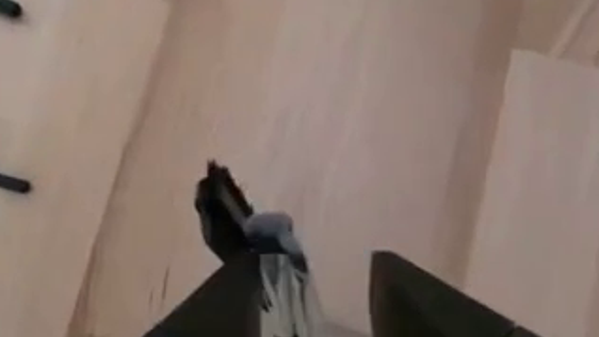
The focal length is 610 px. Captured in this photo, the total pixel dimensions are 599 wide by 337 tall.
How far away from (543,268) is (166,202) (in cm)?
14.1

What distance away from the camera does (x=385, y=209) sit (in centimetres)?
23.0

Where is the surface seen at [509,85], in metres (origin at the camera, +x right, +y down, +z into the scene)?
(0.080, -0.032, 0.240)

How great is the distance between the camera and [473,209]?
0.756 ft

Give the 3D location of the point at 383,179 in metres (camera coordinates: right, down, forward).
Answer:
(0.031, 0.004, 0.233)

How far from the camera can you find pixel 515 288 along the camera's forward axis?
225 mm

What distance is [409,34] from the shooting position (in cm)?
24.4

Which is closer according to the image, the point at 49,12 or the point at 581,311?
the point at 581,311

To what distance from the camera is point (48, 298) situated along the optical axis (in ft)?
0.73

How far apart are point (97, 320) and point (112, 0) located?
128 mm

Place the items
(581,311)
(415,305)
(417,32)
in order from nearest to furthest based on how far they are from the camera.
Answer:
(415,305) < (581,311) < (417,32)

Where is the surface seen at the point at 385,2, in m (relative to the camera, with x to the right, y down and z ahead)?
(0.034, -0.066, 0.247)

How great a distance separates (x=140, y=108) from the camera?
23.8 cm

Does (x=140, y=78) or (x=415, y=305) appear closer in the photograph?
(x=415, y=305)

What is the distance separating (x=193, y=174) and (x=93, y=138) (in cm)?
4.3

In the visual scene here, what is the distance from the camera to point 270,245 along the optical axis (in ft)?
0.34

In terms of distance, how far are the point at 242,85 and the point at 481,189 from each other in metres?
0.10

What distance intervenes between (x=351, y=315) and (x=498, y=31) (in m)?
0.12

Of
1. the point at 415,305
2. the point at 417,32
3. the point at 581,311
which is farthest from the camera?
the point at 417,32

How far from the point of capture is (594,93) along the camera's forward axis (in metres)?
0.24

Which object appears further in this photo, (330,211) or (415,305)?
(330,211)

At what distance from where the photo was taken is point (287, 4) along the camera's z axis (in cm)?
24.7

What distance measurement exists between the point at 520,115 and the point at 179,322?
0.19 meters
